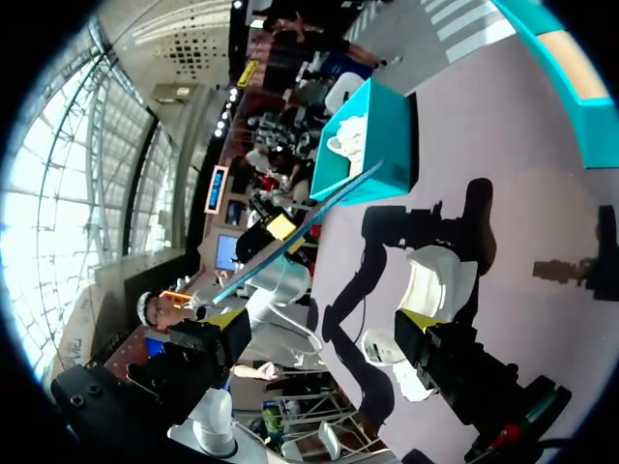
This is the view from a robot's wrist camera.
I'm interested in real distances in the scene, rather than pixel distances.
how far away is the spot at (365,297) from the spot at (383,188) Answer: 31.0cm
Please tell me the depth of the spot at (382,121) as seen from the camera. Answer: 41.7cm
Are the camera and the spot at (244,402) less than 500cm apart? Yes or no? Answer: Yes
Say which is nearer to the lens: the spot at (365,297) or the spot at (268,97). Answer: The spot at (365,297)
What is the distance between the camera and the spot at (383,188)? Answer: 45.6cm
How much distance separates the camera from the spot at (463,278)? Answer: 26.0cm
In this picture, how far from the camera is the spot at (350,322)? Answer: 61.2cm
